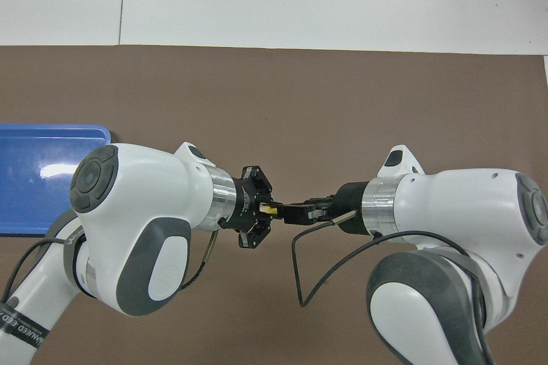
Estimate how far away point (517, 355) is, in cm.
82.5
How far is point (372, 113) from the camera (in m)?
0.918
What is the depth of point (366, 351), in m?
0.825
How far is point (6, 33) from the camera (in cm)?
93.7
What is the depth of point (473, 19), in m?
0.957
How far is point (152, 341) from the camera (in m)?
0.822
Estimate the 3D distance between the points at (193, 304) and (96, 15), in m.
0.800
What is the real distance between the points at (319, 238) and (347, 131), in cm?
28.2
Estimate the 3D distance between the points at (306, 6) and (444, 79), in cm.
42.0
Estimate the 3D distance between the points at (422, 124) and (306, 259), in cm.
45.9
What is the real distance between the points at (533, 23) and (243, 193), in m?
1.002
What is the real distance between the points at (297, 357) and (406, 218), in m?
0.565
